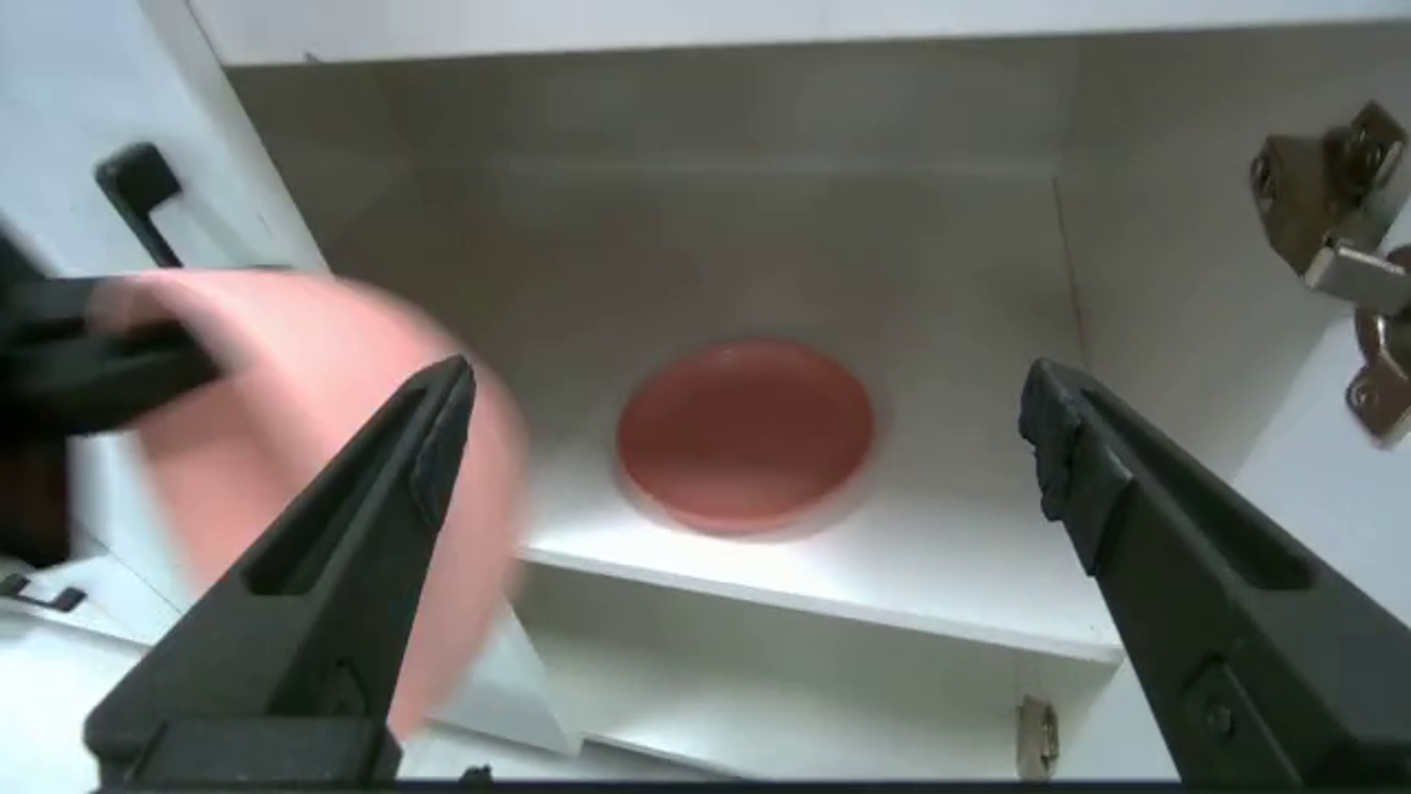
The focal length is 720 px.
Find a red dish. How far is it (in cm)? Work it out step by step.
Position in the image: (741, 433)
Edges: (616, 438), (874, 438)
Apparent size = 874 - 616 = 258 px
True size ≈ 15.9 cm
Distance from the camera = focal length * true size / apparent size = 720 * 15.9 / 258 = 44.4 cm
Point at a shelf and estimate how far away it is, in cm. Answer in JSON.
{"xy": [927, 601], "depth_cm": 36.6}
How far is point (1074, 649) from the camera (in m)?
0.34
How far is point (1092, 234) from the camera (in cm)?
49.5
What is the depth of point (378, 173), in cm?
71.5
